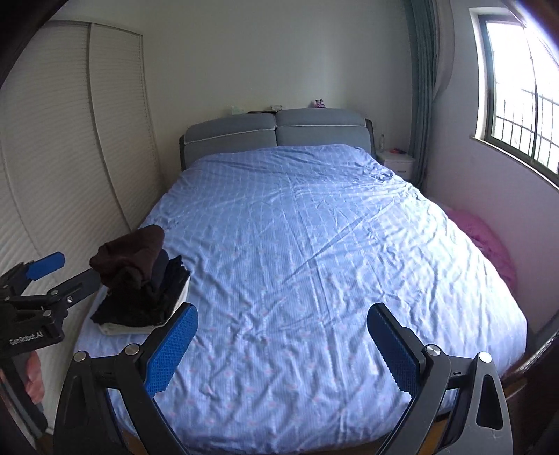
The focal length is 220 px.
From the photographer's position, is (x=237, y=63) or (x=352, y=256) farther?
(x=237, y=63)

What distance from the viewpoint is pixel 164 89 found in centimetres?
165.7

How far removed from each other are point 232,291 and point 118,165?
1.724 m

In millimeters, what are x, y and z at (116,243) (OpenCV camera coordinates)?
(-512, 10, 525)

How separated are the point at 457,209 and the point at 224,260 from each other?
206.2 centimetres

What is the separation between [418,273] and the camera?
63.7 centimetres

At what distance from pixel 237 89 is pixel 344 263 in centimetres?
205.4

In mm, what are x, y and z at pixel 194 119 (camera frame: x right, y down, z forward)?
(-939, -1303, 1912)

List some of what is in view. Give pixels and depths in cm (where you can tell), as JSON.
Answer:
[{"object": "nightstand", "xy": [398, 161], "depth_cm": 197.7}, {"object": "white ribbed wardrobe", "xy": [63, 157]}, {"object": "blue flowered cover", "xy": [314, 263], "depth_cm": 72.3}, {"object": "folded brown corduroy pants", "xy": [130, 253]}, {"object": "grey headboard", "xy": [275, 134], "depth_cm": 182.4}]

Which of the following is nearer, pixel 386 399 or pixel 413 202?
pixel 386 399

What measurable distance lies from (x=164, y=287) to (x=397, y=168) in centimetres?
236.7

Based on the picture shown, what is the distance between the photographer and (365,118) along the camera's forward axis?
6.074 ft

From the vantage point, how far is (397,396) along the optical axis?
36.2 cm

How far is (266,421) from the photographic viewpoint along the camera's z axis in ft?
1.170

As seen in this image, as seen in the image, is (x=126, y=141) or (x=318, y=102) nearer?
(x=126, y=141)

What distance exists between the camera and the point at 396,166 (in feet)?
6.587

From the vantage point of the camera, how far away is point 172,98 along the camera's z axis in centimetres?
173.9

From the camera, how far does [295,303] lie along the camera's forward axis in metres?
0.600
